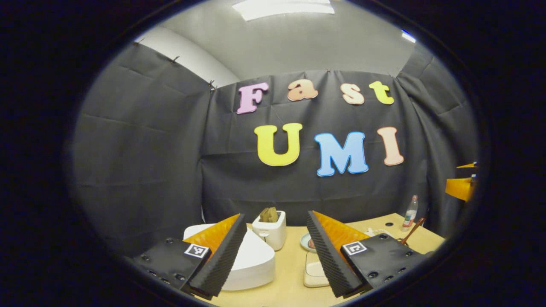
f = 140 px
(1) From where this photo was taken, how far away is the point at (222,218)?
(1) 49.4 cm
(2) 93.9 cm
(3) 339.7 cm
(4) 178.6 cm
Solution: 2
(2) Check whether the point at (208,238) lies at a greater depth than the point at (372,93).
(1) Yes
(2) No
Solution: 2
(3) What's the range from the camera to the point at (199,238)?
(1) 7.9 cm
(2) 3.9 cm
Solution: 1
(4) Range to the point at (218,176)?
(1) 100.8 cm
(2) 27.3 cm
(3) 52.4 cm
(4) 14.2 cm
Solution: 1
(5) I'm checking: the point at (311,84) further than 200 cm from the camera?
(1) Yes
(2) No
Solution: 2
